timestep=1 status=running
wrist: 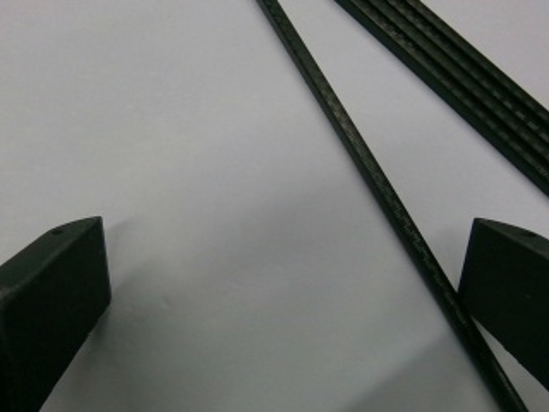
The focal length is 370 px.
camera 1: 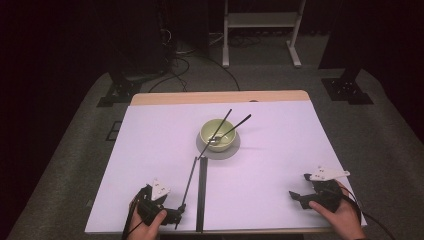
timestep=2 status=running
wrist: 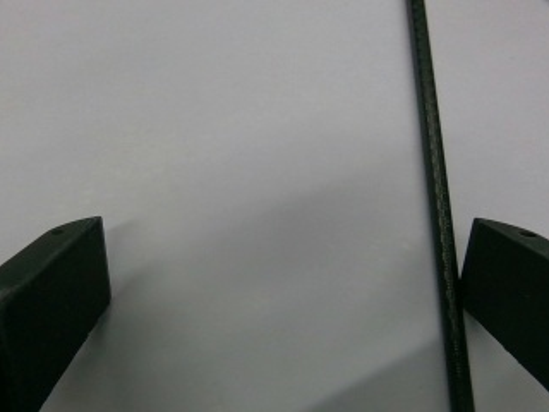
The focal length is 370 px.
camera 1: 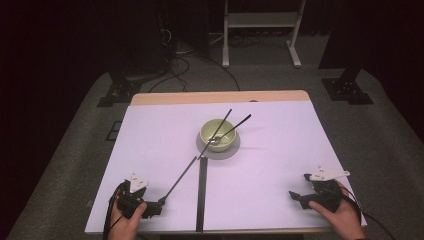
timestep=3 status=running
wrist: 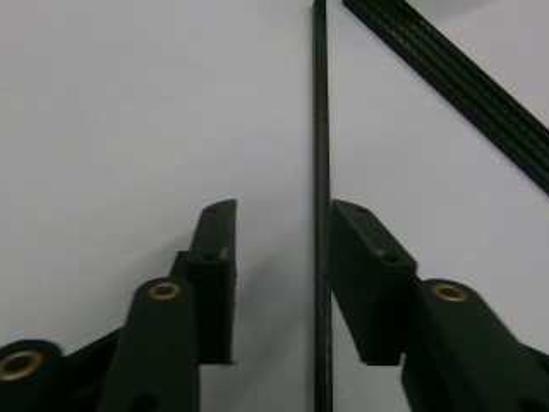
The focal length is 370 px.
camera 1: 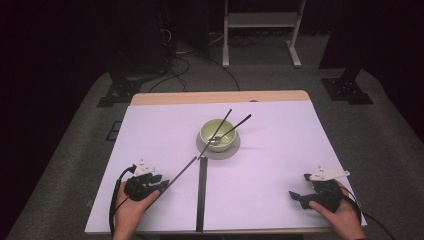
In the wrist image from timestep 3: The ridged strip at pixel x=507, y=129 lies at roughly 16.0 centimetres from the camera.
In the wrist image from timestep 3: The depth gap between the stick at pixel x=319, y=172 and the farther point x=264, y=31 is 3.1 centimetres.
